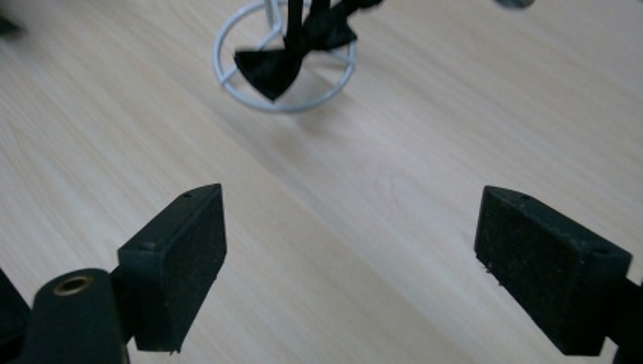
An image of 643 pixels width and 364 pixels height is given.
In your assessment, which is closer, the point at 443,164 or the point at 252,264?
the point at 252,264

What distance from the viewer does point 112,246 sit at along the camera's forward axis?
0.828 ft

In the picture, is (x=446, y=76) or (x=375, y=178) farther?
(x=446, y=76)

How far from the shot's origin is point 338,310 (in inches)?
9.39

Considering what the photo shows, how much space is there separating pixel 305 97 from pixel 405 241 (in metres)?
0.155

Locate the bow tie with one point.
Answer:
[266, 69]

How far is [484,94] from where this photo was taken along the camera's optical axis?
30.7cm

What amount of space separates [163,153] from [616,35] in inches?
17.94

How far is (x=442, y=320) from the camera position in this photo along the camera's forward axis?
23.7cm

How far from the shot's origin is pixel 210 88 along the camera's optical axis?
307 millimetres

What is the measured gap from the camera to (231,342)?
229 millimetres

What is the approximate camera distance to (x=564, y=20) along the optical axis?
13.38 inches

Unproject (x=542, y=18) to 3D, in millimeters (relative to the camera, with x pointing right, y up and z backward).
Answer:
(231, 170, -341)

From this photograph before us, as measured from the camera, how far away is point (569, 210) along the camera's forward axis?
0.882ft

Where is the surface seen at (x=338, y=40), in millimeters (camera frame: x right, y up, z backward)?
(13, 102, -237)

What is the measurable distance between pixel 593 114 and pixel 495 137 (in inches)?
3.89

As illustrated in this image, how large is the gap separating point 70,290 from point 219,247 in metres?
0.037

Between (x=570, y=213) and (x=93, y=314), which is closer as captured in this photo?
(x=93, y=314)
